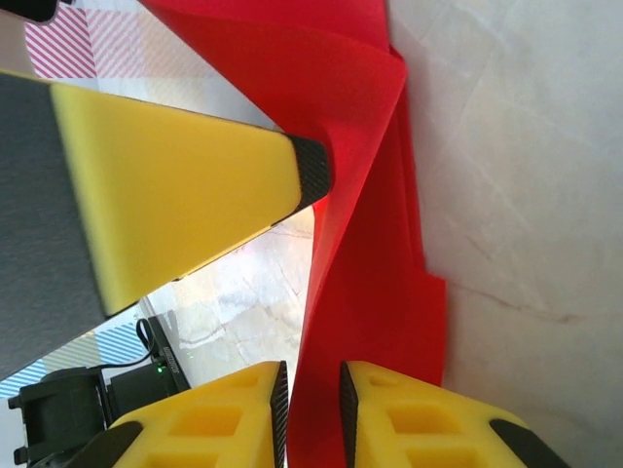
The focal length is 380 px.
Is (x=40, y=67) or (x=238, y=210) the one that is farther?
(x=40, y=67)

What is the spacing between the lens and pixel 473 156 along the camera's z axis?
0.071m

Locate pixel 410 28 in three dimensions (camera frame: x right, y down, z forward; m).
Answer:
(0.021, -0.042, 0.077)

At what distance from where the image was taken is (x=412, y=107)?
0.081 metres

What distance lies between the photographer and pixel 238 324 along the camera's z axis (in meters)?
0.211

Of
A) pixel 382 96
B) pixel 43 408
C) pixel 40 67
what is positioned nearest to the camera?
pixel 382 96

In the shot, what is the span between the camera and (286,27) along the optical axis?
0.083m

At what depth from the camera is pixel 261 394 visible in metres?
0.072

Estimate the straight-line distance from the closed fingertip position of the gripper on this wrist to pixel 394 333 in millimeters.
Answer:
23

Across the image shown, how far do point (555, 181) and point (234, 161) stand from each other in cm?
5.3

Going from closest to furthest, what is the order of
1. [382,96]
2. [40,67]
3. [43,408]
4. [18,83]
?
[18,83], [382,96], [43,408], [40,67]

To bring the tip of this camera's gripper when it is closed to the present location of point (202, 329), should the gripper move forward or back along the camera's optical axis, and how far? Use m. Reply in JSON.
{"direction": "forward", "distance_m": 0.195}

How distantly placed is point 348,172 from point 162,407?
6.5 cm

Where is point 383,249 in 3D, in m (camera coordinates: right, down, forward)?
(0.018, 0.003, 0.088)

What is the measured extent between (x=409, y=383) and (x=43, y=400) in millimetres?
404

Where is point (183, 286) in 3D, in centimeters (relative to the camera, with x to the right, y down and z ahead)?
(-10.1, 4.2, 31.4)

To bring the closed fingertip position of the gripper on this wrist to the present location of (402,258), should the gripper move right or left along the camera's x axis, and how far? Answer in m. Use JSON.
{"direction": "right", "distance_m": 0.020}

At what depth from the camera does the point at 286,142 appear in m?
0.072

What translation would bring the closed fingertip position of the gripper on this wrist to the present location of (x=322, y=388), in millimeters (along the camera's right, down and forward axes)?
(3, 4, 4)

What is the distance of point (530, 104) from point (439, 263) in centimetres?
3.6

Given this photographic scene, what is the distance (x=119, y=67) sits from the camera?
35.8cm

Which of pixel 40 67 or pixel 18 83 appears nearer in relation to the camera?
pixel 18 83

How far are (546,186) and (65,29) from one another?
2.056ft

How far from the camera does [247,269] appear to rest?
0.182m

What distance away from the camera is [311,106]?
95 mm

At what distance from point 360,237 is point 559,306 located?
0.137 ft
